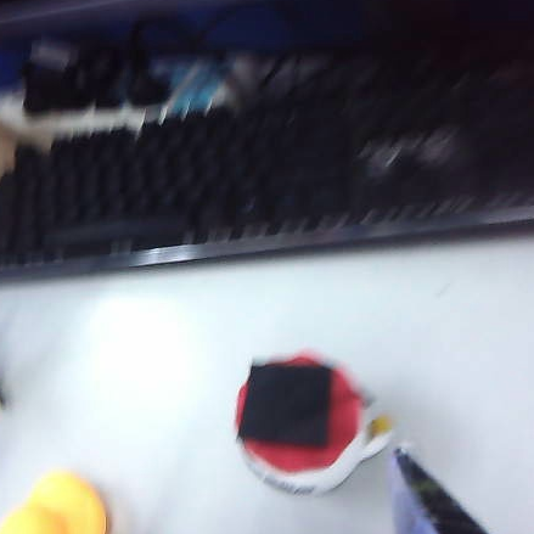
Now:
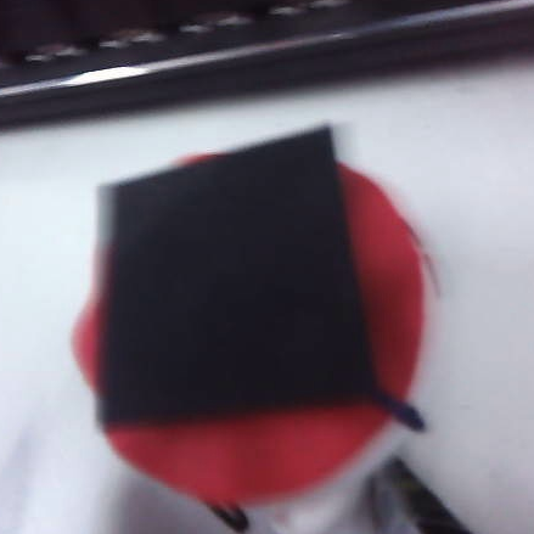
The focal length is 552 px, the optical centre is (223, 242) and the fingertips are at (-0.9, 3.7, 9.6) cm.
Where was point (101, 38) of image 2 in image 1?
[238, 236]
